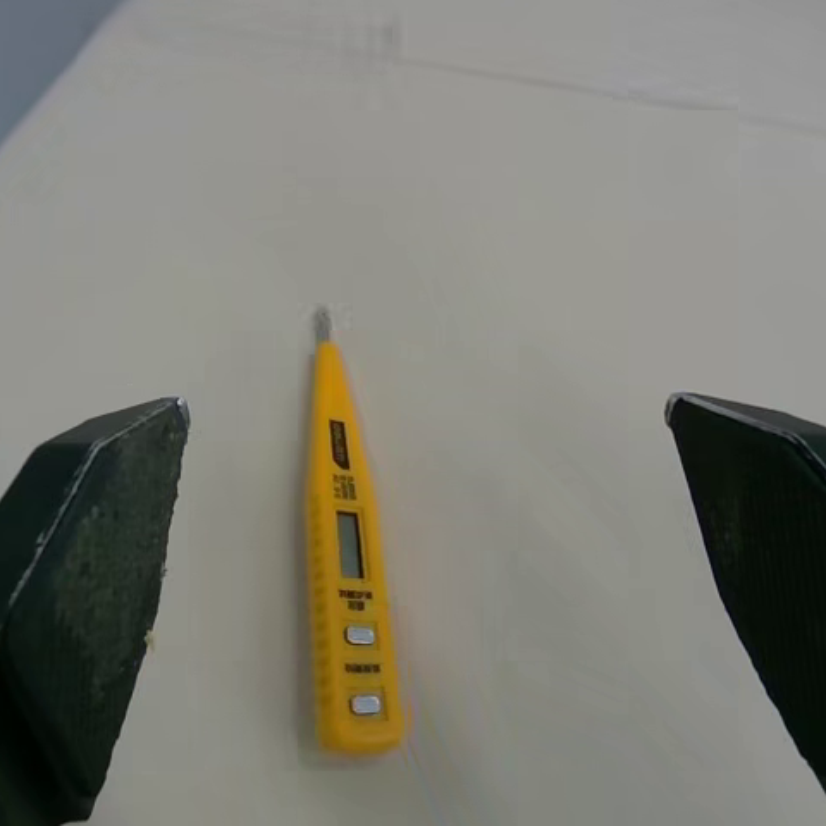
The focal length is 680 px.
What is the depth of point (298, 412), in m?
0.197
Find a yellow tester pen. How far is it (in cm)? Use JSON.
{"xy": [345, 568], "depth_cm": 16.3}
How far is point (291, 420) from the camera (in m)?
0.196
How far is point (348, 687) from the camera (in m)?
0.146
